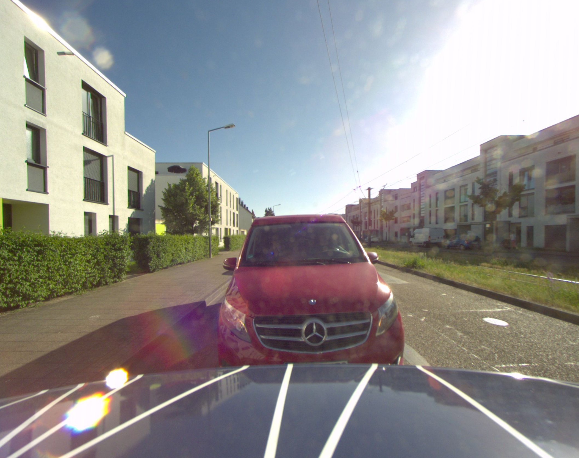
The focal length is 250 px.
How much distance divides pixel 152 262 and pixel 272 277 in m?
8.51

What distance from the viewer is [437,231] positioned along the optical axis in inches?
1208

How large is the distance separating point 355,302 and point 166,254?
33.3ft

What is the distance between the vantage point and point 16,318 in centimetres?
471

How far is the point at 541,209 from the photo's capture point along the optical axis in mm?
24988

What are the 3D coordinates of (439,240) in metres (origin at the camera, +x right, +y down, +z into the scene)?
(18.49, 1.49, 30.65)

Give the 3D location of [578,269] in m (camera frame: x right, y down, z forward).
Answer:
(12.84, 1.82, 10.96)

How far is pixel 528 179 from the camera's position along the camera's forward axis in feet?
87.6

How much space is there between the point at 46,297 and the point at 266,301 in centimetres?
614

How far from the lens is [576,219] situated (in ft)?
64.2

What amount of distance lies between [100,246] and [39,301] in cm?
199

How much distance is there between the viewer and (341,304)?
228 cm

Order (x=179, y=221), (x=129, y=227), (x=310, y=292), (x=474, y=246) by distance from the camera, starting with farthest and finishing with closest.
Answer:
(x=474, y=246) > (x=179, y=221) > (x=129, y=227) > (x=310, y=292)

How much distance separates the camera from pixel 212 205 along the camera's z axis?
18119 mm

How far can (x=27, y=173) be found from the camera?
8.73 metres

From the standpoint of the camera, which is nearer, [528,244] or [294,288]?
[294,288]

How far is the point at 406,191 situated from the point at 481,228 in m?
27.8

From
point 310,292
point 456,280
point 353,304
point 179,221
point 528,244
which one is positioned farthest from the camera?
point 528,244

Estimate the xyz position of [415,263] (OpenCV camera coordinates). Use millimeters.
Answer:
(4885, 1352, 9638)

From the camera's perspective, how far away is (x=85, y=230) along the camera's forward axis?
1121 cm

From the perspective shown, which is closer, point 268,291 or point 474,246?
point 268,291

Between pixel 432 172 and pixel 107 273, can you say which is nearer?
pixel 107 273

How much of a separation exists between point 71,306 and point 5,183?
18.3 feet
